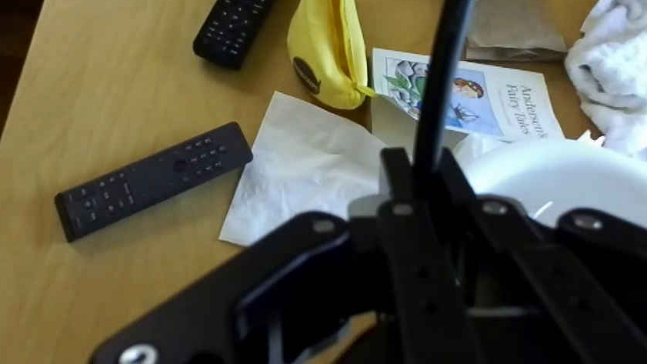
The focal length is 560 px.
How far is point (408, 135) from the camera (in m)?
0.56
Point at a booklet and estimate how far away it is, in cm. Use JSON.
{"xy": [501, 108], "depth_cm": 59.4}
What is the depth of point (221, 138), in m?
0.54
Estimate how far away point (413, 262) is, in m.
0.10
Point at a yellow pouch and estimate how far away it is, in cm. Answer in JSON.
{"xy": [326, 47], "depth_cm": 56.3}
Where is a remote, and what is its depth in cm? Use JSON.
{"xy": [121, 193], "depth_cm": 50.4}
